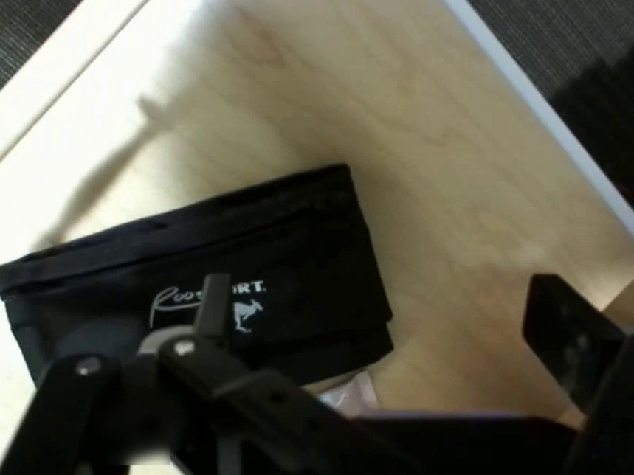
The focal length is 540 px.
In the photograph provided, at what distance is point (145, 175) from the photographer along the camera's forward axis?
24.9 centimetres

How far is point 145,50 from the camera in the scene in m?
0.238

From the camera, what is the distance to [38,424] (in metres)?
0.088

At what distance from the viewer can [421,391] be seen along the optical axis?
0.296 m

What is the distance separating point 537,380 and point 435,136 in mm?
148

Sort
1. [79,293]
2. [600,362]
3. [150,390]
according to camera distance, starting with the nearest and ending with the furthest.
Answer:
[150,390] < [600,362] < [79,293]

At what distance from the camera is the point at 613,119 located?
2.965 ft

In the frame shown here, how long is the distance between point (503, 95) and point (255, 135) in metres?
0.122

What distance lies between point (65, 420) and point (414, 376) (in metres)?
0.229

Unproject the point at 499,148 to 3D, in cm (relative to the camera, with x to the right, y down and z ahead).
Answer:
(9.0, -4.4, 27.5)

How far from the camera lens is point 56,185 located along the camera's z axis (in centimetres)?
24.2

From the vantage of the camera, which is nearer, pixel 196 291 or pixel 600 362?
pixel 600 362

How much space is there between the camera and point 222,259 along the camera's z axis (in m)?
0.244

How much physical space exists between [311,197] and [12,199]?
0.449ft

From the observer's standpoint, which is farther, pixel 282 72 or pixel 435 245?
pixel 435 245

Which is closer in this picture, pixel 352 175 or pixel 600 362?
pixel 600 362

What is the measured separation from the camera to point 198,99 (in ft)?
0.808

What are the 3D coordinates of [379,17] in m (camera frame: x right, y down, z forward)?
(0.029, -0.102, 0.253)

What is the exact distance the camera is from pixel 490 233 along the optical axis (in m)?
0.284

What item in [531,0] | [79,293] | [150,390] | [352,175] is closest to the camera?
[150,390]

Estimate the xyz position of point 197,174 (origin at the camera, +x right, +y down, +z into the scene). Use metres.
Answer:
(-0.057, -0.030, 0.253)

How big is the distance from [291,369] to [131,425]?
0.166 metres

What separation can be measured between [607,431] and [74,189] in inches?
9.00
